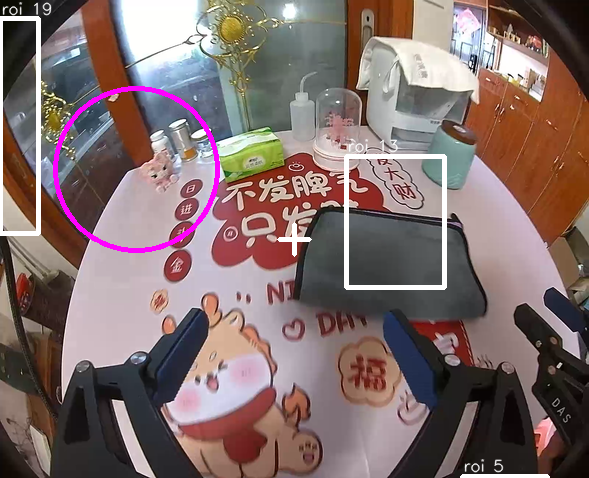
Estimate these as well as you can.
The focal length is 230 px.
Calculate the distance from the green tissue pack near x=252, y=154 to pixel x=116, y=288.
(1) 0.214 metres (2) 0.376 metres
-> 2
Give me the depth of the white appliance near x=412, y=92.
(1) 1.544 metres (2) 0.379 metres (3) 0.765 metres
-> 2
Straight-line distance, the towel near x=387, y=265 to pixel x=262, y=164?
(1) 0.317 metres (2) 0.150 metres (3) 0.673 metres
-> 1
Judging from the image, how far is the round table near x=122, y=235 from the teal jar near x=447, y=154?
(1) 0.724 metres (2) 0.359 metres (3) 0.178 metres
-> 1
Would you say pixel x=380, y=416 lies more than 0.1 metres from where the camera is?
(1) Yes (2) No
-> 1
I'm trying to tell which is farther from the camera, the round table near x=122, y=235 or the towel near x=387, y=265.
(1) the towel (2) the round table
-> 2
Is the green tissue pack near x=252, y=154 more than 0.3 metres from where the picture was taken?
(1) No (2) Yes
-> 2
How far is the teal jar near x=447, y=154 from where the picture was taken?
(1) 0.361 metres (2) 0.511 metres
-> 1
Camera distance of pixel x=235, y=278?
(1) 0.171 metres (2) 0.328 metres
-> 2
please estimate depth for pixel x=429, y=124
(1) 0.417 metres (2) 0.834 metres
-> 1
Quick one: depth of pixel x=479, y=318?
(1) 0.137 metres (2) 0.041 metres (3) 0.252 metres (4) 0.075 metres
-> 3
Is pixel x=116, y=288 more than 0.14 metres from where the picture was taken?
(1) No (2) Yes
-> 2
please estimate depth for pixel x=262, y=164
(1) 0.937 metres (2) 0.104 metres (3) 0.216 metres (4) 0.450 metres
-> 4
